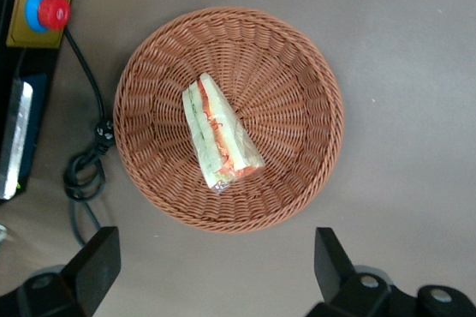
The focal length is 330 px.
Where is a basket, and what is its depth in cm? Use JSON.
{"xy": [306, 61], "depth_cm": 40.3}
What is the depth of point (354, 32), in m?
0.442
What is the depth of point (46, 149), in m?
0.500
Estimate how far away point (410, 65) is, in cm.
44.7
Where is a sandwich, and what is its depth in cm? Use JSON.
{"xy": [218, 136], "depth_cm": 37.7}
